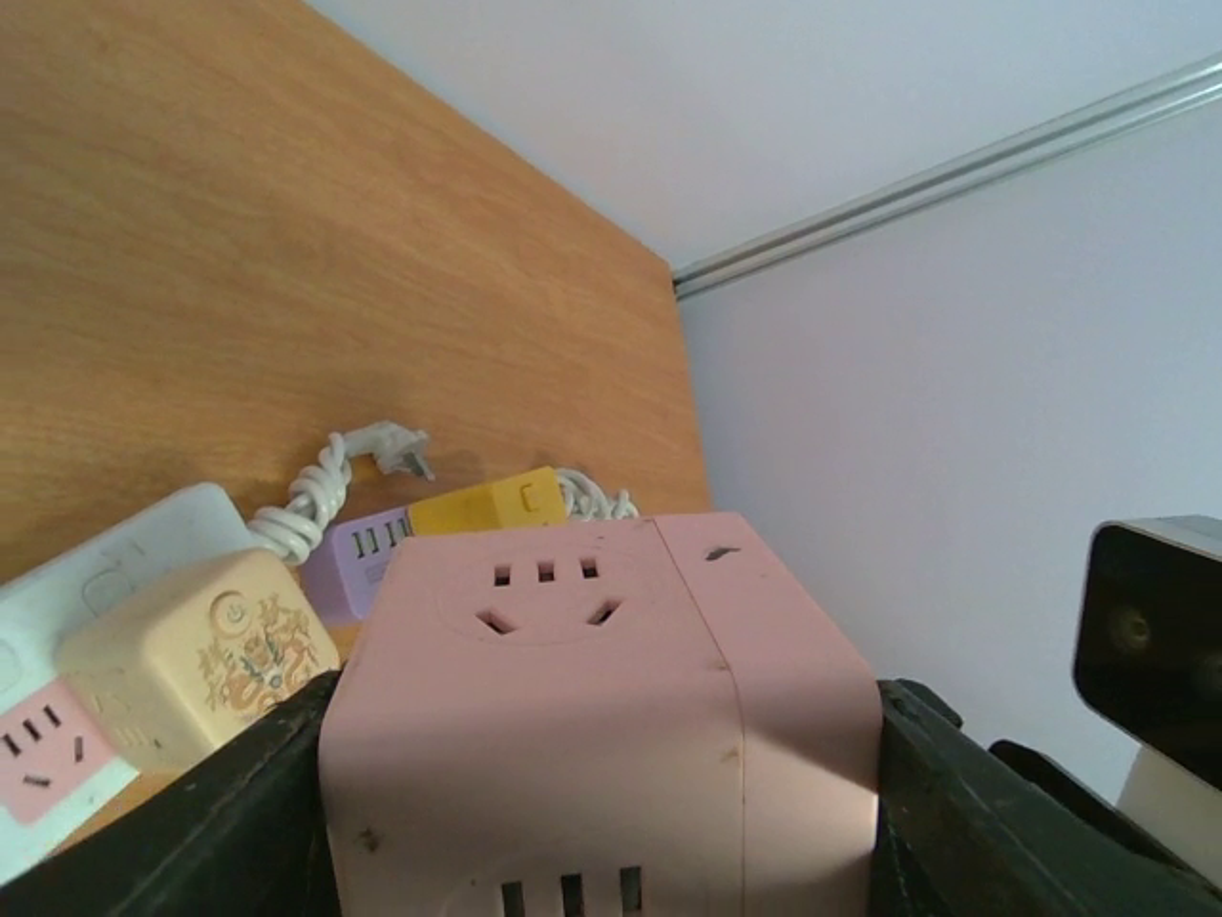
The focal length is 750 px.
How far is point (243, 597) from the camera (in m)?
0.244
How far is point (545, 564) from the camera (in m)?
0.104
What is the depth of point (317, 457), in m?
0.391
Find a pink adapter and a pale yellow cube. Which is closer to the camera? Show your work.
Pink adapter: pixel (596, 717), depth ≈ 7.3 cm
Pale yellow cube: pixel (184, 663), depth ≈ 22.5 cm
Comparison: 7.3 < 22.5
Closer: pink adapter
